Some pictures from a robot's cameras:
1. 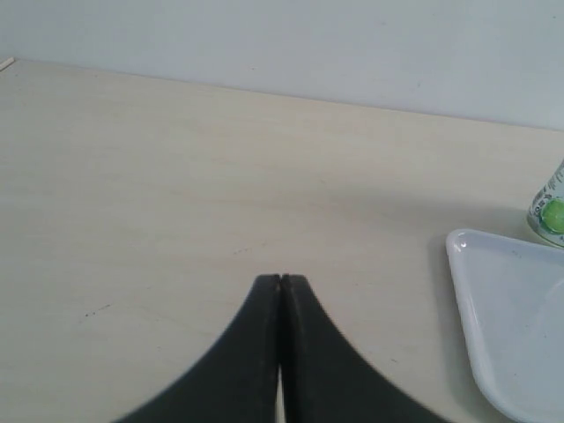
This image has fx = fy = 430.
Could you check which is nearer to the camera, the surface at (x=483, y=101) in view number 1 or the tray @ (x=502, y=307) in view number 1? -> tray @ (x=502, y=307) in view number 1
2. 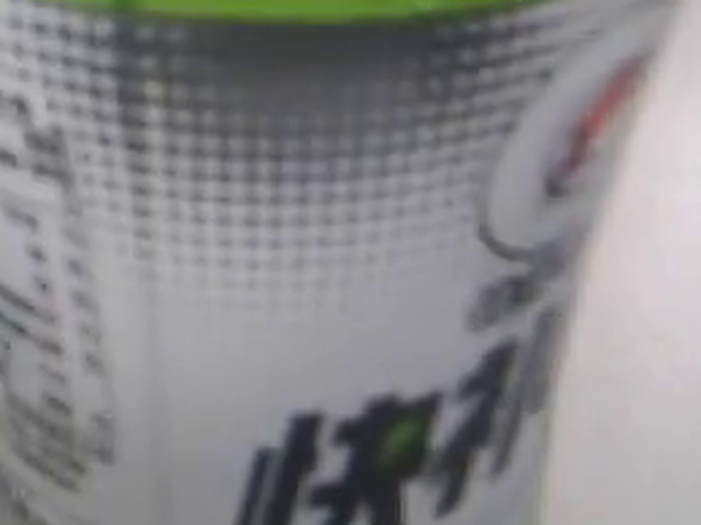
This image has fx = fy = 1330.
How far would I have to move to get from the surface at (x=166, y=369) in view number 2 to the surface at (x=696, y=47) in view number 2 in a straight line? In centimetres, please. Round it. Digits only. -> 30
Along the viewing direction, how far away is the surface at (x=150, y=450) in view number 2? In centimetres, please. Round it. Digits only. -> 11
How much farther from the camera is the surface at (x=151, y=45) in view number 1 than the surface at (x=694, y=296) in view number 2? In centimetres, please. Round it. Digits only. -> 36
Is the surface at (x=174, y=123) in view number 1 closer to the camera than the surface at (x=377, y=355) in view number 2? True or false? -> false
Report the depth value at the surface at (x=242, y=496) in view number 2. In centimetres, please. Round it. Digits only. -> 11
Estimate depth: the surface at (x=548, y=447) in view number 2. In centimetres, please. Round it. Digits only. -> 25
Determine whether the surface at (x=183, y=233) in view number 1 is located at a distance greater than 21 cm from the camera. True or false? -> true
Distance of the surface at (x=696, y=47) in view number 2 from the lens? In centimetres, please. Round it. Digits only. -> 37
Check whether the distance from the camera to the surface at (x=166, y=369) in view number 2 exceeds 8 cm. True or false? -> true
